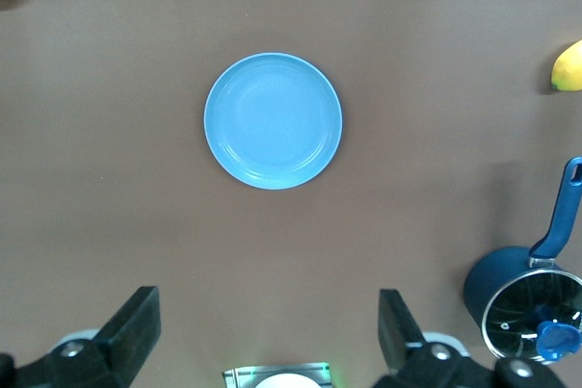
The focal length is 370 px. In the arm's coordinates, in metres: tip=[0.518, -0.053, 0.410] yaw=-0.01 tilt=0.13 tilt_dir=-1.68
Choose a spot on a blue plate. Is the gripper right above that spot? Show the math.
Blue plate: pixel (272, 108)
Where the gripper would land: (290, 135)
Offset right in the image ≈ -0.026 m
Offset up in the image ≈ 0.041 m
Image right, in the arm's axes = (cos(yaw), sin(yaw)) = (cos(-0.01), sin(-0.01)) = (1.000, -0.010)
Image up, in the arm's axes = (-sin(yaw), cos(yaw)) = (0.010, 1.000)
Move = offset right * image right + offset up * image up = -0.026 * (1.000, -0.010) + 0.041 * (0.010, 1.000) = (-0.026, 0.041) m
Goal = tip + move = (0.518, -0.053) + (-0.026, 0.041) = (0.492, -0.012) m
Length of the move = sqrt((-0.026)^2 + 0.041^2) = 0.049 m
Lined up (within 0.02 m)? 0.049 >= 0.02, so no
